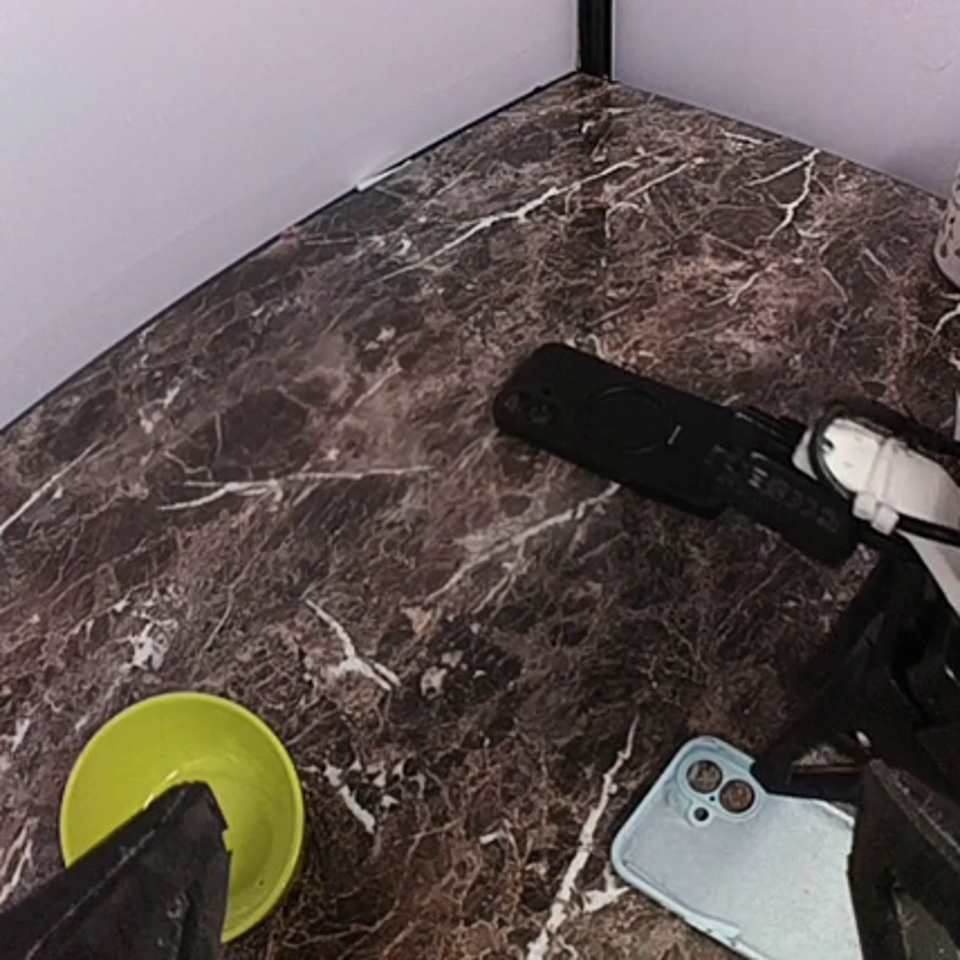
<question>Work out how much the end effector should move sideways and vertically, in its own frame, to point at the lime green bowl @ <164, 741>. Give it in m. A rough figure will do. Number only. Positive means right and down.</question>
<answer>-0.16, 0.17</answer>
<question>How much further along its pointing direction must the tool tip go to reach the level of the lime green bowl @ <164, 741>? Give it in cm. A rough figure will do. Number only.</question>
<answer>15</answer>
